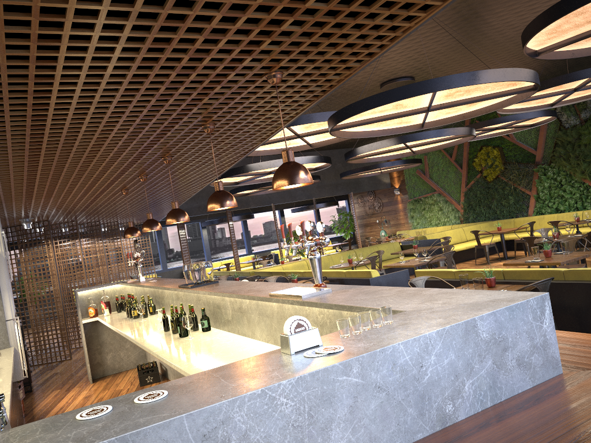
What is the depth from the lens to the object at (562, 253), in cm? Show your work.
Edge pixels: (553, 253), (571, 253)
Real span across the line of sight ≈ 25.5 cm
Span in the image = 571 - 553 = 18 px
Focal length ≈ 510 px
Depth = focal length * real span / span in the image = 510 * 25.5 / 18 = 722.5 cm
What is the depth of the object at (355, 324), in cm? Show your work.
Edge pixels: (353, 315), (357, 334)
Real span across the line of sight ≈ 6.7 cm
Span in the image = sqrt((357 - 353)^2 + (334 - 315)^2) = 19 px
Depth = focal length * real span / span in the image = 510 * 6.7 / 19 = 179.8 cm
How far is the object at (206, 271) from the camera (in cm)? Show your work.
Edge pixels: (207, 261), (208, 281)
Real span across the line of sight ≈ 19.3 cm
Span in the image = sqrt((208 - 207)^2 + (281 - 261)^2) = 20 px
Depth = focal length * real span / span in the image = 510 * 19.3 / 20 = 492.1 cm
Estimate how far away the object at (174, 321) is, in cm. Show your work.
Edge pixels: (172, 306), (172, 333)
Real span across the line of sight ≈ 27.3 cm
Span in the image = 333 - 306 = 27 px
Depth = focal length * real span / span in the image = 510 * 27.3 / 27 = 515.7 cm
